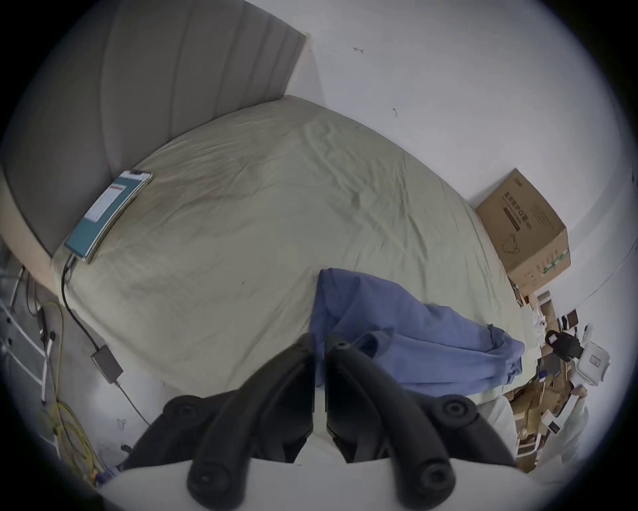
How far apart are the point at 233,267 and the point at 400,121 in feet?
3.702

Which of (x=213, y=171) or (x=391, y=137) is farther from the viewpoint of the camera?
(x=391, y=137)

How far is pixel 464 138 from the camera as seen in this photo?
0.765 m

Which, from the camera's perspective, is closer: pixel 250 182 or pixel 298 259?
pixel 298 259

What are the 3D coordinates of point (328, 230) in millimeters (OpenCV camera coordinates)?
(14, -39, 283)

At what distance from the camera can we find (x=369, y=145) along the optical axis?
2.108 ft

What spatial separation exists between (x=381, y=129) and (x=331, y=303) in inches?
42.51

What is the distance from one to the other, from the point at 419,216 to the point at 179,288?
527 mm

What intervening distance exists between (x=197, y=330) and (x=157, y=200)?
188mm

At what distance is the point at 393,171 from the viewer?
0.570m

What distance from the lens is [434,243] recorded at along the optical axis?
1.358 ft

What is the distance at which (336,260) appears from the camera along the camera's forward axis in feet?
0.838

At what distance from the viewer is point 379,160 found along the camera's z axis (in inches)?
22.60

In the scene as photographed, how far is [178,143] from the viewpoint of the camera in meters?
0.266

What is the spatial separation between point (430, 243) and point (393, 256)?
168 mm

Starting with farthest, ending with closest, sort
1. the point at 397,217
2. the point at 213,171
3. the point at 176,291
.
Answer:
1. the point at 397,217
2. the point at 213,171
3. the point at 176,291

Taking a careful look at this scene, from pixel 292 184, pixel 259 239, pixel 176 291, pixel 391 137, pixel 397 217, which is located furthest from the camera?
pixel 391 137

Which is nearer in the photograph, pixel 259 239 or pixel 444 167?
pixel 259 239

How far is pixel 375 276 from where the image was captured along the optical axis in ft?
0.886

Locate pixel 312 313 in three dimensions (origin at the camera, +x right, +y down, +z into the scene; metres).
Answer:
(-0.007, 0.062, 0.200)

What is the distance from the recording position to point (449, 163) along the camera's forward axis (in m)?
0.919

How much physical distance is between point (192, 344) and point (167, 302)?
1.93 inches

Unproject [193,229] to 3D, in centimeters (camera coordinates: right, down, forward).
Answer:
(-15.1, -3.2, 19.4)
